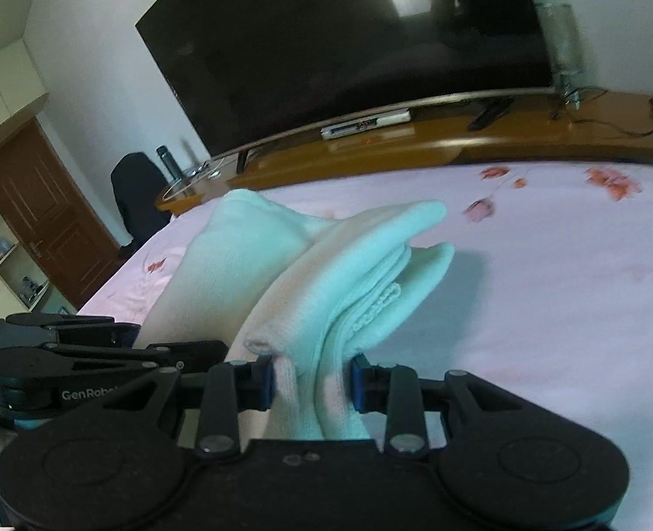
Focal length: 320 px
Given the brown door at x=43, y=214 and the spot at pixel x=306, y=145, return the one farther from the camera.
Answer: Farther: the brown door at x=43, y=214
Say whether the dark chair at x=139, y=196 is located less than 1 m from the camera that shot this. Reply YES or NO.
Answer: NO
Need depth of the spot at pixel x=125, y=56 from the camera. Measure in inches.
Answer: It's 47.8 in away.
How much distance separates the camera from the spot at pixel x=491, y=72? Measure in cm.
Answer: Approximately 57.4 cm.
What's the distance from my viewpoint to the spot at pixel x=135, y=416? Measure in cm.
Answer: That's 5.7 cm.
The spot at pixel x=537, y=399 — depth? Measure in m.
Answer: Estimated at 0.132 m.
